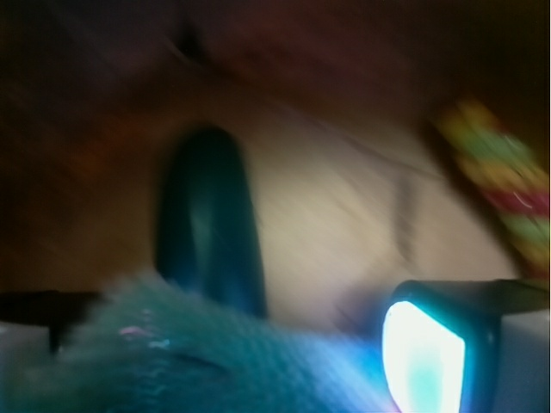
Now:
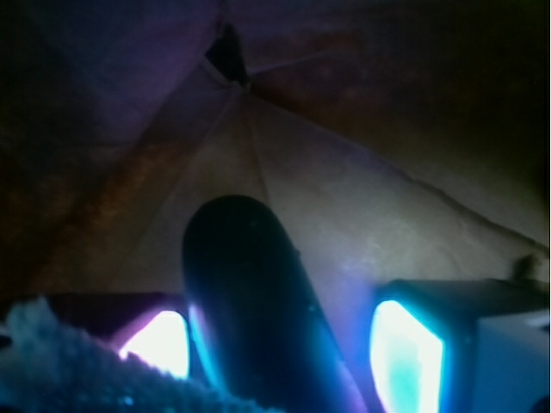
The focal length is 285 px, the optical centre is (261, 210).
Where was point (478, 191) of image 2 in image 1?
[375, 139]
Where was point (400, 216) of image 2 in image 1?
[320, 158]
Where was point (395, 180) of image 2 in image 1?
[315, 132]
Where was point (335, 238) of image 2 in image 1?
[272, 176]
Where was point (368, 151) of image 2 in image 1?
[294, 110]
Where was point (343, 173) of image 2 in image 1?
[277, 127]
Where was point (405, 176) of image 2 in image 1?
[322, 129]
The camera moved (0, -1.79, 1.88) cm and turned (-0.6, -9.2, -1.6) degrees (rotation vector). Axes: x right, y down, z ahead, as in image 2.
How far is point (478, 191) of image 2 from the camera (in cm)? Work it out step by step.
Match in image 1: (375, 139)
Lens distortion: too large to triangulate
Estimated depth ≈ 6.3 cm
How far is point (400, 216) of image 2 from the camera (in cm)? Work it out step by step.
Match in image 1: (320, 158)
Lens distortion: small
With the camera's turn undone = (320, 158) rotated by (0.6, 9.2, 1.6) degrees = (372, 155)
Shift in y = 155 - 216 = -61 px
Pixels from centre = 155 - 210 = -55 px
Depth = (focal length × move down - pixels from centre × move ahead) / shift = (285 × (-1.79) - (-55) × 1.88) / (-61) = (-510.15 - (-103.4)) / (-61) = -406.75 / (-61) = 6.7 cm
